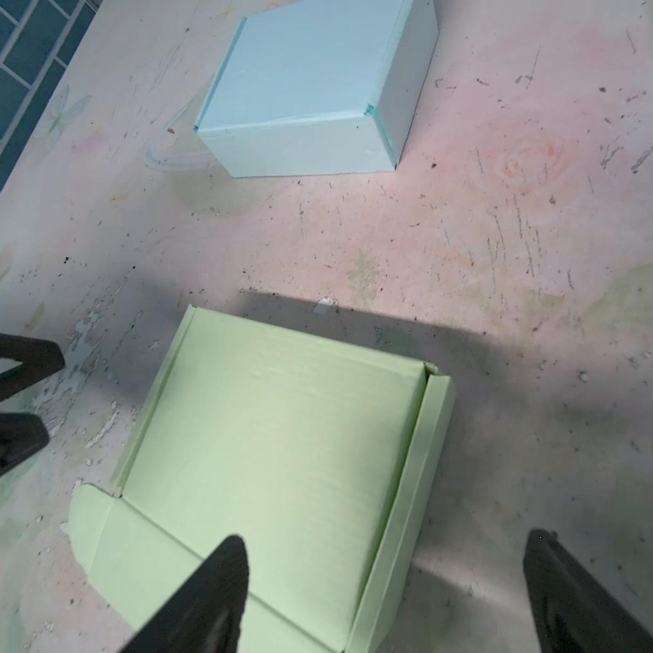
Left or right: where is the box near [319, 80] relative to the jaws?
I'm going with left.
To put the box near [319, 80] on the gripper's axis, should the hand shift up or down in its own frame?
Move the gripper up.
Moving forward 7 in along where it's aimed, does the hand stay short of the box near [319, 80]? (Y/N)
Y
